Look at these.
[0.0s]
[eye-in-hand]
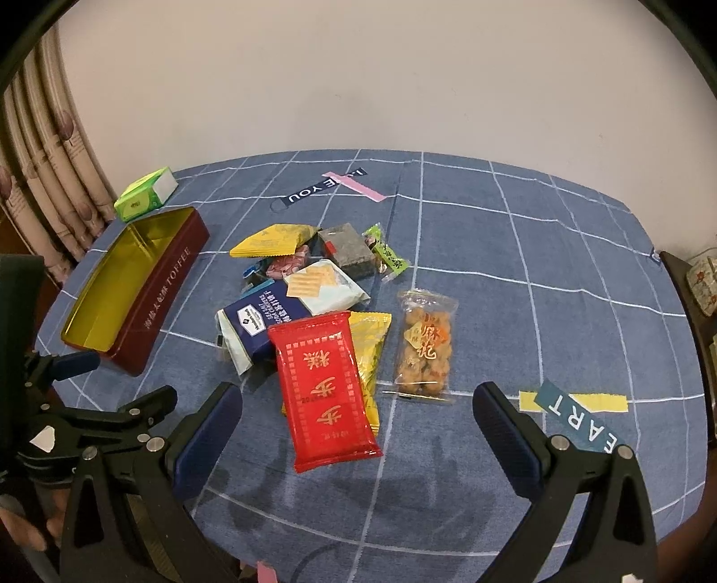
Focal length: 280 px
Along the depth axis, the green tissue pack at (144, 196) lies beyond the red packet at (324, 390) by 0.240 m.
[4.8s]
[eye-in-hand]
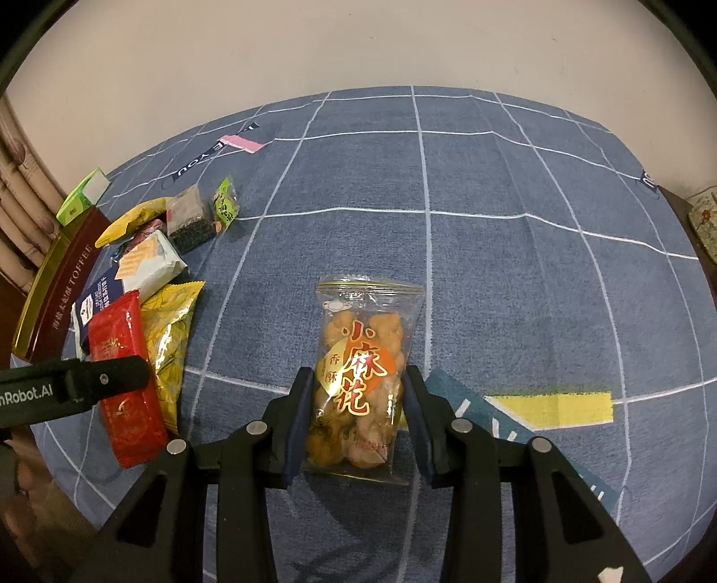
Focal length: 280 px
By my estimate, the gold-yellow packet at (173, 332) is 0.142 m from the camera.
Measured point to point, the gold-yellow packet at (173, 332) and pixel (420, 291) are 0.149 m apart.
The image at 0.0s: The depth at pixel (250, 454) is 0.180 m.
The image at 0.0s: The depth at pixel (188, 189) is 0.478 m.
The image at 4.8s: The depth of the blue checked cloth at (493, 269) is 0.148 m.
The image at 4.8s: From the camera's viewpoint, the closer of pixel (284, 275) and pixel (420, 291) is pixel (420, 291).
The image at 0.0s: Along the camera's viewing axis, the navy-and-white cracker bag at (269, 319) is 0.207 m out.
